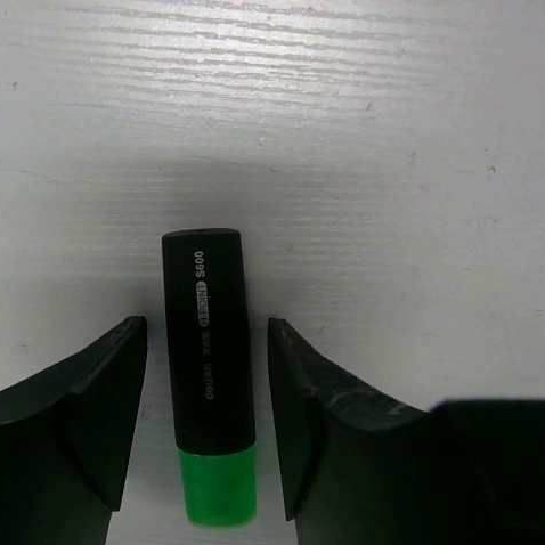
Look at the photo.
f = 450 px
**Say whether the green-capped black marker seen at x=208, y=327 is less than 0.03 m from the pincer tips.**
Yes

